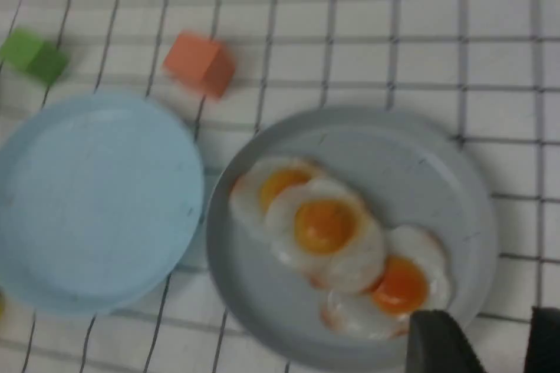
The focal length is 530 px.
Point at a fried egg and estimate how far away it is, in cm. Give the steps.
Pixel: (322, 225)
Opposite edges: (278, 196), (380, 274)
Apparent size = √((380 − 278)² + (274 − 196)²) = 128 px
True size ≈ 8.5 cm
Depth = focal length × true size ÷ apparent size = 530 × 8.5 ÷ 128 = 35.2 cm
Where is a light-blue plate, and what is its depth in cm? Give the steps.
Pixel: (91, 199)
Opposite edges: (37, 308), (142, 98)
Apparent size = √((142 − 37)² + (308 − 98)²) = 235 px
True size ≈ 17.3 cm
Depth = focal length × true size ÷ apparent size = 530 × 17.3 ÷ 235 = 39.0 cm
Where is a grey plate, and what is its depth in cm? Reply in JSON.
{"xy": [377, 148], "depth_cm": 37.0}
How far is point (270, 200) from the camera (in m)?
0.37
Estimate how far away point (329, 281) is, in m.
0.34
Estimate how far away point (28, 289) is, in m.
0.40
